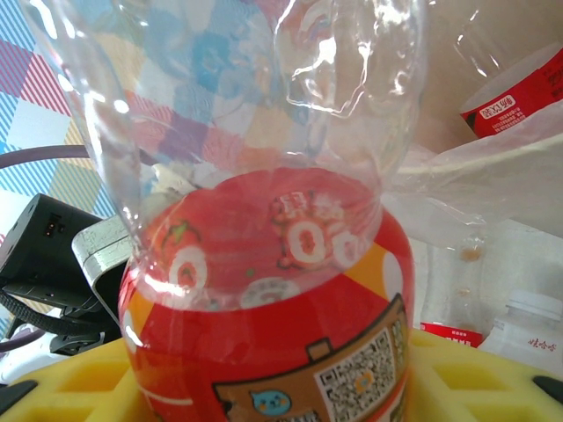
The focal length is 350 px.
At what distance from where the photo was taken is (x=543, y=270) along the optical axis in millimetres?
345

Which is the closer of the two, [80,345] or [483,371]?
[483,371]

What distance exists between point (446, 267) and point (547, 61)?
28.8 centimetres

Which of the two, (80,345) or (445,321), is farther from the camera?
(445,321)

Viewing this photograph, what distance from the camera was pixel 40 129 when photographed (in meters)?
0.611

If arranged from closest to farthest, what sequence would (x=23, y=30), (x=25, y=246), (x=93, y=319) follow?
(x=25, y=246)
(x=93, y=319)
(x=23, y=30)

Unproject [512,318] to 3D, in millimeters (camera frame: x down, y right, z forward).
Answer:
(96, 213, 310)

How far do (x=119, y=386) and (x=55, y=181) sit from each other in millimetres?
699

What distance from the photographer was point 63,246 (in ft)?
0.651

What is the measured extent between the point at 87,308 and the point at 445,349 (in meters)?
0.218

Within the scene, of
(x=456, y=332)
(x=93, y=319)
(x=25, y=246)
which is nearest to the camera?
(x=25, y=246)

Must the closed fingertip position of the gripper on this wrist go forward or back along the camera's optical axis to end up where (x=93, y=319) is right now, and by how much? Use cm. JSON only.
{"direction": "forward", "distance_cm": 14.3}

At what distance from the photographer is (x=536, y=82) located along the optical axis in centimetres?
20.9

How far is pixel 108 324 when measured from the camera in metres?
0.240

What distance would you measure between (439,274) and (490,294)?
2.75 inches

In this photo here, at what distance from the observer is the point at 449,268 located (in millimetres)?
437

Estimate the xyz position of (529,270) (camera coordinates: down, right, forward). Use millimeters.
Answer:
(61, 262, 356)

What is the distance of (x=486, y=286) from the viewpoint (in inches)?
15.31

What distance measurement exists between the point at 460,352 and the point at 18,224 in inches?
8.98

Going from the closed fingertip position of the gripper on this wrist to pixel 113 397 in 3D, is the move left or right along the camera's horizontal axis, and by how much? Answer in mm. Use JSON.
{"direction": "left", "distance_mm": 30}

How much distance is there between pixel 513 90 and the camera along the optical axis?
0.216m

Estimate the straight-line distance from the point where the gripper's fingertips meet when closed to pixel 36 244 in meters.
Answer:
0.167

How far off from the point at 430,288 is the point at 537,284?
0.411 feet

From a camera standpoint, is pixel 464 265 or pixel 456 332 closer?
pixel 456 332

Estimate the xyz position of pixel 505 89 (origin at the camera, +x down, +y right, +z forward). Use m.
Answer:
(-0.079, 0.147, 0.221)

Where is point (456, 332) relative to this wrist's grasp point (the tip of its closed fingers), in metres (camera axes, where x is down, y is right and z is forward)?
(0.089, 0.183, 0.259)

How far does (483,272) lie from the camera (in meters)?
0.397
